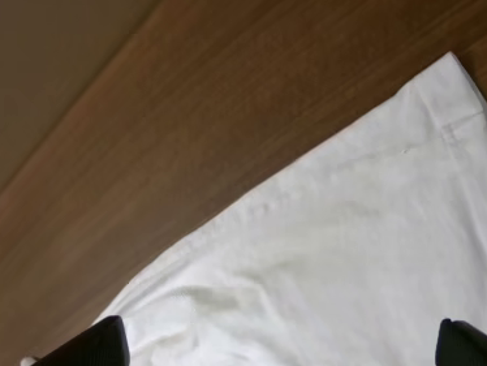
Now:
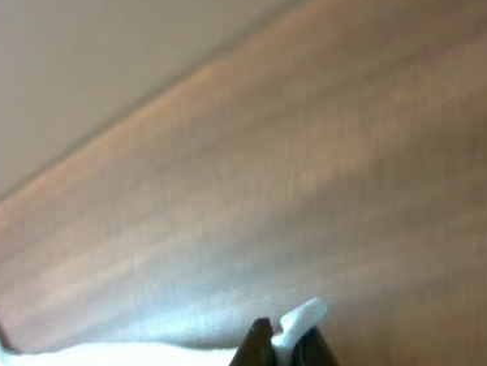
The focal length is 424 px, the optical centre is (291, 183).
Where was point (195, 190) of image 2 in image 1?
[167, 131]
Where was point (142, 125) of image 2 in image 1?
[110, 83]
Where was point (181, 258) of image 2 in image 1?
[165, 197]
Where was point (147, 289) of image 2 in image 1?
[142, 233]
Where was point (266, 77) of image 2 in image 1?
[210, 5]
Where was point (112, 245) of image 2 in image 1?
[105, 201]
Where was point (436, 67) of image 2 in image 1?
out of view
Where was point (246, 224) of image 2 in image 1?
[215, 150]
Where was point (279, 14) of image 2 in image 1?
out of view
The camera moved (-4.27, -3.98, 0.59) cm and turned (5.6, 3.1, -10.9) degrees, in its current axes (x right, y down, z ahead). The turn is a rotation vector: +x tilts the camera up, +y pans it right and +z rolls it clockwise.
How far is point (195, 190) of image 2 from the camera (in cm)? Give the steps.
Match in image 1: (167, 131)
Lens distortion: small
With the camera's turn undone = (167, 131) rotated by (-5.6, -3.1, 10.9) degrees = (151, 147)
Disparity in x = 151 − 195 = -44 px
Pixels from centre = 151 − 291 = -140 px
Depth = (focal length × move right − pixels from centre × move ahead) / disparity = (424 × (-4.27) − (-140) × 0.59) / (-44) = (-1810.48 − (-82.6)) / (-44) = -1727.88 / (-44) = 39.3 cm
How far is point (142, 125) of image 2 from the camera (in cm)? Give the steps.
Match in image 1: (110, 83)
Lens distortion: small
With the camera's turn undone = (110, 83) rotated by (-5.6, -3.1, 10.9) degrees = (105, 89)
Disparity in x = 105 − 142 = -37 px
Pixels from centre = 105 − 291 = -186 px
Depth = (focal length × move right − pixels from centre × move ahead) / disparity = (424 × (-4.27) − (-186) × 0.59) / (-37) = (-1810.48 − (-109.74)) / (-37) = -1700.74 / (-37) = 46.0 cm
